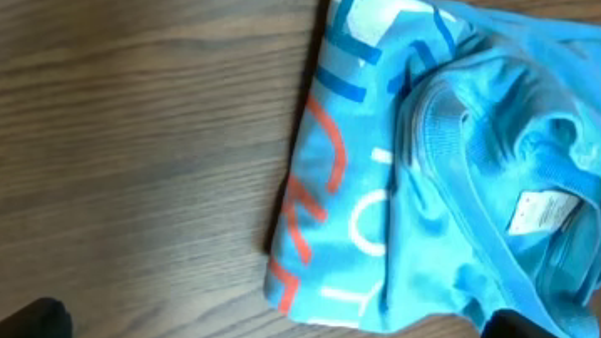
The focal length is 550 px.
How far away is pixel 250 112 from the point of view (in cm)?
30.4

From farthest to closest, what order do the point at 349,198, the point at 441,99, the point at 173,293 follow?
the point at 173,293 > the point at 349,198 > the point at 441,99

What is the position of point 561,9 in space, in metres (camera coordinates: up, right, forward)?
(0.094, 0.153, 0.319)

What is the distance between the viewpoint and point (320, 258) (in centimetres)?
29.7

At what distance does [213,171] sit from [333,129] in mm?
79

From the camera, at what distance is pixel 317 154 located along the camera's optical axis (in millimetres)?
286

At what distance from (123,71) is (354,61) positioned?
0.398 feet

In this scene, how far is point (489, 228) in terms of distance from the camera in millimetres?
292

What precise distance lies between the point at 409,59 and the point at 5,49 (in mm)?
202

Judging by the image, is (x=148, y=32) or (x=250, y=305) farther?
(x=250, y=305)

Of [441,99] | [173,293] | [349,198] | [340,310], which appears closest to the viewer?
[441,99]

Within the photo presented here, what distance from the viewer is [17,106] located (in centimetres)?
27.7

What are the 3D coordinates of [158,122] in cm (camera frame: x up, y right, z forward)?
(2.5, -7.8, 29.5)

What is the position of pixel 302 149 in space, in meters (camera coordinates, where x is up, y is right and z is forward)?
(0.011, 0.000, 0.292)

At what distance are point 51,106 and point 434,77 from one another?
0.651ft

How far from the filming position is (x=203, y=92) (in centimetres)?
29.4

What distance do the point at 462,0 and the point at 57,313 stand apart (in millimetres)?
278

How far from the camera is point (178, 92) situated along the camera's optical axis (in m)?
0.29

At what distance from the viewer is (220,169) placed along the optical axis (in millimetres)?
313

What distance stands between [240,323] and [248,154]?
116mm

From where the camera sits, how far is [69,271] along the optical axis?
318 millimetres

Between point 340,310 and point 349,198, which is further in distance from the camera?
point 340,310

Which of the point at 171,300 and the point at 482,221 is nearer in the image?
the point at 482,221
